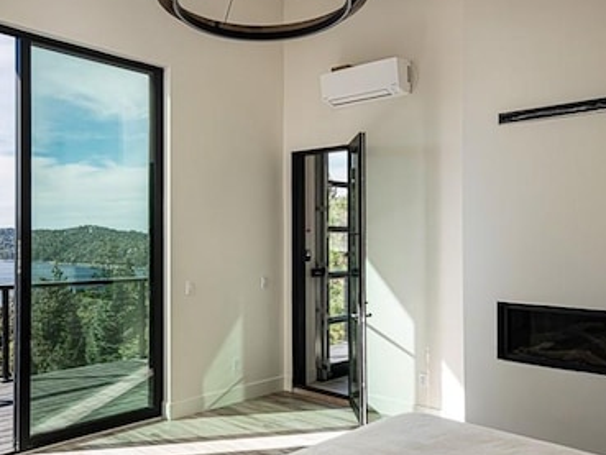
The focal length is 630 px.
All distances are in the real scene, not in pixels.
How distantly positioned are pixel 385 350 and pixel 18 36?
11.6ft

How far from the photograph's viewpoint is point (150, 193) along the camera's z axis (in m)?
4.73

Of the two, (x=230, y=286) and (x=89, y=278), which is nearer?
(x=89, y=278)

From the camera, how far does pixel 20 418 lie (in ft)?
12.6

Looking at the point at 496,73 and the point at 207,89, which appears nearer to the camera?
the point at 496,73

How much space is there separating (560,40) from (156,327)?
3347 millimetres

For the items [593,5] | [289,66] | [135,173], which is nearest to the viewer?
[593,5]

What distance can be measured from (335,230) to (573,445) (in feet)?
8.81

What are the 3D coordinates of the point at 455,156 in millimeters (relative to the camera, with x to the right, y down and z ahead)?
(1100, -511, 4716)

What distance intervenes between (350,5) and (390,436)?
1.81 m

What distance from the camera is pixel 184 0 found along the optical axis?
5.01 metres

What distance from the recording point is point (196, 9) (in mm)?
5058

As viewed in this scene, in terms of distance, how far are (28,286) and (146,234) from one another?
105cm

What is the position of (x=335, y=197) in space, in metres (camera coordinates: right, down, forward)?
(0.29, -0.27, 5.78)

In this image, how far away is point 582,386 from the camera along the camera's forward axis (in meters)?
3.79

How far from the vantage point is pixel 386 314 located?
510 cm

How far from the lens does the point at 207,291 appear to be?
199 inches

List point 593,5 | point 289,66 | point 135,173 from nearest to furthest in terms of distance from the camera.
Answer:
1. point 593,5
2. point 135,173
3. point 289,66

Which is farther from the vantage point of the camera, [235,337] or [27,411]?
[235,337]

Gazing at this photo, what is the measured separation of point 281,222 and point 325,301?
2.82 ft

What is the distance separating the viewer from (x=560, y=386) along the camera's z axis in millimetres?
3858

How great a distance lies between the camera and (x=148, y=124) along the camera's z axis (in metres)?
4.74

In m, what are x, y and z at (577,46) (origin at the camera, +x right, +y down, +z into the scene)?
(1.59, -1.05, 3.87)
